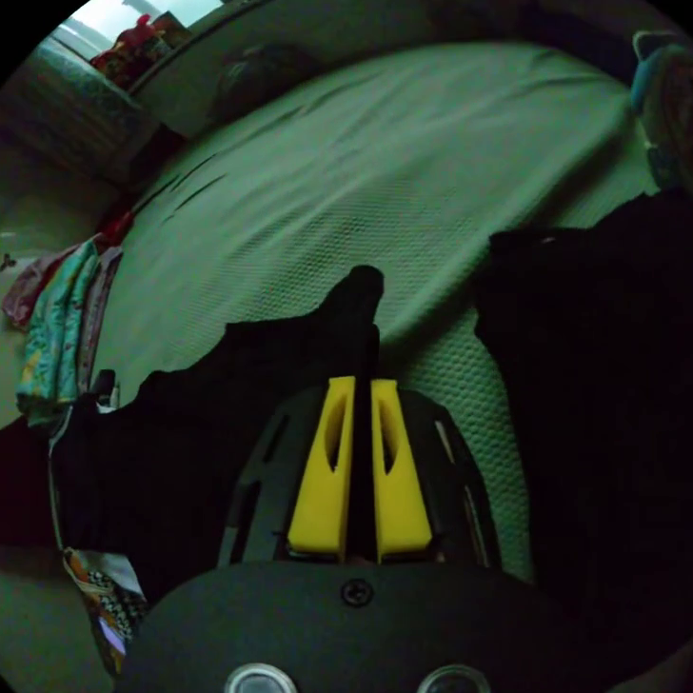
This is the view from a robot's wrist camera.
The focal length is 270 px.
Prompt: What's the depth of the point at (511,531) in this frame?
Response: 6.1 inches

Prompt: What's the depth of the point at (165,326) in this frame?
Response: 16.8 inches

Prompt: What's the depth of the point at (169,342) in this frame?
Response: 15.8 inches

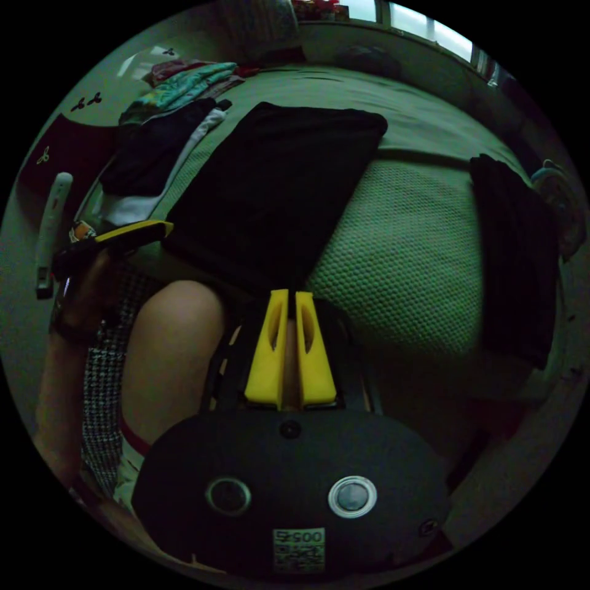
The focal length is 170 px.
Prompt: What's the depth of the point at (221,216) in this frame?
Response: 9.2 inches

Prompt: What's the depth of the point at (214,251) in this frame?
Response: 9.1 inches

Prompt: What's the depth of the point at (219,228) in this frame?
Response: 9.1 inches

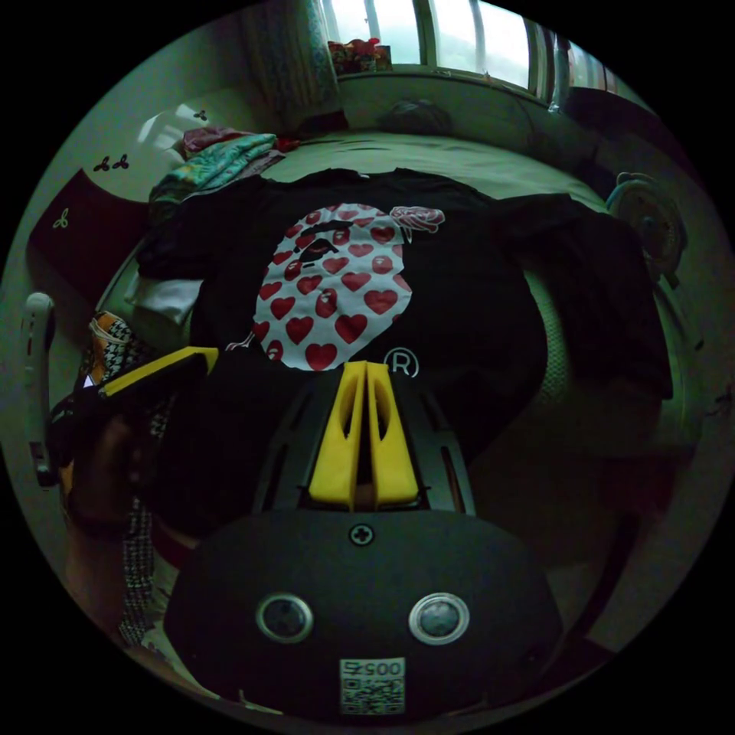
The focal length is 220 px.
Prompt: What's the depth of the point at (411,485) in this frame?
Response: 2.5 inches

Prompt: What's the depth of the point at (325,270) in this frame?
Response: 12.2 inches

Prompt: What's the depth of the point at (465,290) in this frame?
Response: 10.5 inches

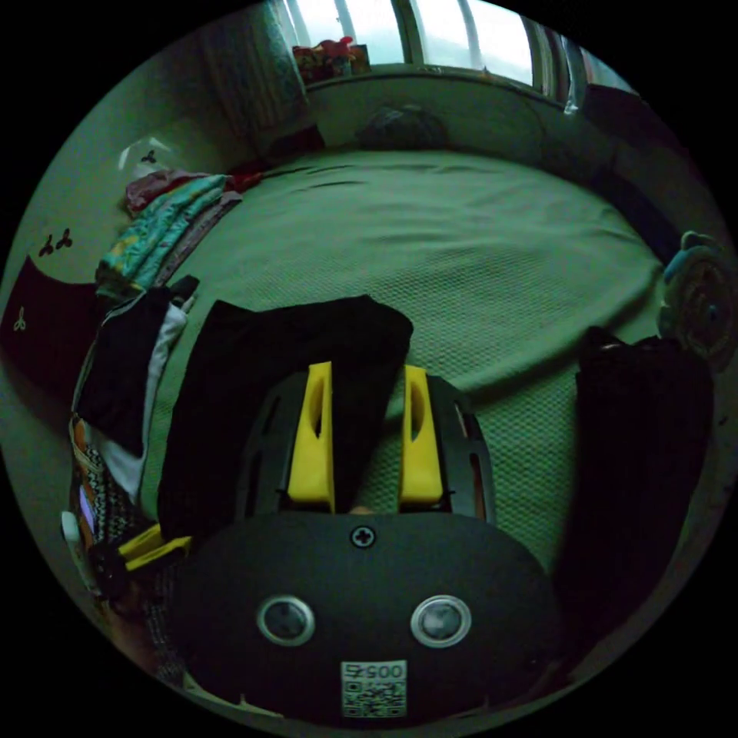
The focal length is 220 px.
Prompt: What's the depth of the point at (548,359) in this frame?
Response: 7.9 inches

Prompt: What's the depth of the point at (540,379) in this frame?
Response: 8.1 inches

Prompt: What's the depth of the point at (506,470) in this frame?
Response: 7.1 inches

